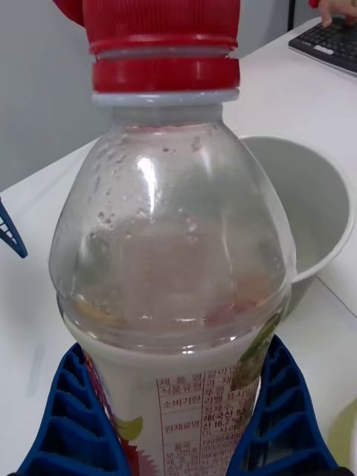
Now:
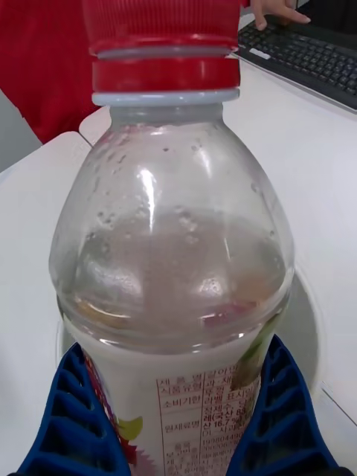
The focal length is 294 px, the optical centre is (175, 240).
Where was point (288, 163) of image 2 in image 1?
[341, 139]
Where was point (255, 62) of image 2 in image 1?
[319, 57]
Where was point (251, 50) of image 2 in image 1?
[315, 47]
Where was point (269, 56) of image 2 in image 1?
[333, 52]
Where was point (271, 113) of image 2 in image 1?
[330, 99]
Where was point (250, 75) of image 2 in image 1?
[312, 68]
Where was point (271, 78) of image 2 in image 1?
[333, 70]
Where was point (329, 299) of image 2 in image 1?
out of view
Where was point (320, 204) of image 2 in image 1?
out of view
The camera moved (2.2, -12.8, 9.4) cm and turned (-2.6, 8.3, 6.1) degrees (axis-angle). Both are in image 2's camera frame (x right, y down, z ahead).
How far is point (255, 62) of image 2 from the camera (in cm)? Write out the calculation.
Same point in image 1: (319, 57)
Lens distortion: too large to triangulate
Depth ≈ 71.5 cm
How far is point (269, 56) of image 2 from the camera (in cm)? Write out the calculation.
Same point in image 1: (333, 52)
Lens distortion: too large to triangulate
Depth ≈ 70.4 cm
